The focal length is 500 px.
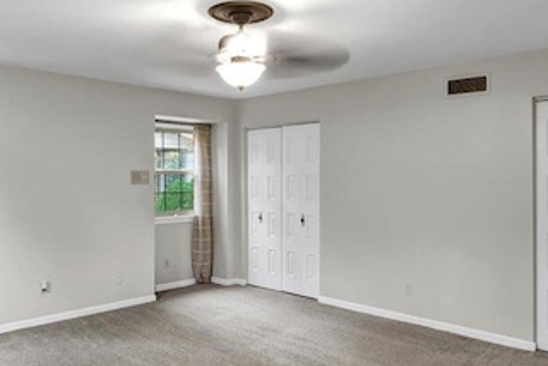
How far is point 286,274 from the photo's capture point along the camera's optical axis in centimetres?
637

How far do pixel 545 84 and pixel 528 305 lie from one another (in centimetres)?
187

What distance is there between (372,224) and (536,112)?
1.88m

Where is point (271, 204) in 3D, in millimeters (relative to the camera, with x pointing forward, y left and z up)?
(6528, 52, -275)

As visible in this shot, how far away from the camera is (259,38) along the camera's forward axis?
3.72 metres

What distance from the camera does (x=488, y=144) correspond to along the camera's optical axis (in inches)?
183

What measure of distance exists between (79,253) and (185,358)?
1.87 metres

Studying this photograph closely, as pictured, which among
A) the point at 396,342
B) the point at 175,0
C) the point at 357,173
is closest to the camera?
the point at 175,0

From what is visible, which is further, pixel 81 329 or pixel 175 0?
pixel 81 329

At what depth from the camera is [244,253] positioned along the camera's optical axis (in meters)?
6.82

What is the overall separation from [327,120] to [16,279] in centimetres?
369

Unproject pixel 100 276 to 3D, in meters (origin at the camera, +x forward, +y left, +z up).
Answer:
(5.35, 1.91, -1.02)

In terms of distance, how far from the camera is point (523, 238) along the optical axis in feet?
14.7

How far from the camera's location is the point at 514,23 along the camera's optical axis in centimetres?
359

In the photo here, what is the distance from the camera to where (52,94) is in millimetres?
4909

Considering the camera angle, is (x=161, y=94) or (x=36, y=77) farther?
(x=161, y=94)

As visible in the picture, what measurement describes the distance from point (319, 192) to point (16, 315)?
349cm

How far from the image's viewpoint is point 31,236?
4.78 meters

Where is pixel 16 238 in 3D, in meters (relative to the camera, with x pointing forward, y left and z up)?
(4.68, 2.51, -0.54)

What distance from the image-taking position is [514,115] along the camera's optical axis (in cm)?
449

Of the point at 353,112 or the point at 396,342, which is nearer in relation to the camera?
the point at 396,342

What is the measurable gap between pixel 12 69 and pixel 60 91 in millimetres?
506

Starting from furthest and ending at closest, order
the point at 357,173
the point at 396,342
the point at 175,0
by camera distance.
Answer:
the point at 357,173 → the point at 396,342 → the point at 175,0
